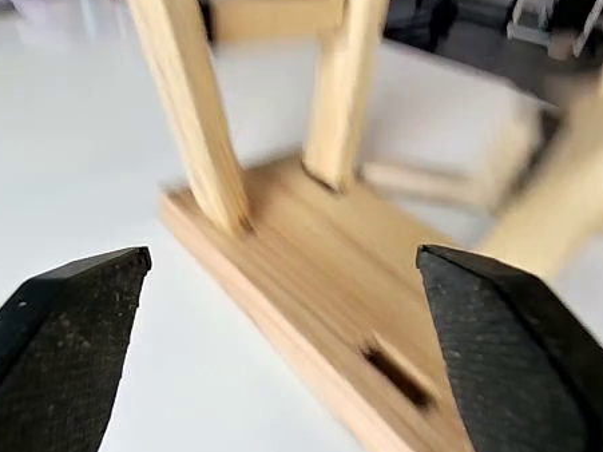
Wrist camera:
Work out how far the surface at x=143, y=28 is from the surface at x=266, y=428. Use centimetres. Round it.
20
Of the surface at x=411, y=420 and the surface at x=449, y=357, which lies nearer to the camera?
surface at x=449, y=357
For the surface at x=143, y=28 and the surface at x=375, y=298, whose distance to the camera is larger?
surface at x=375, y=298
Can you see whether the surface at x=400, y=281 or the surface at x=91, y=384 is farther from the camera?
surface at x=400, y=281
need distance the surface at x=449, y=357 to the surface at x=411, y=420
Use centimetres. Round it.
10
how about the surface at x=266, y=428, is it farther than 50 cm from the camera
No
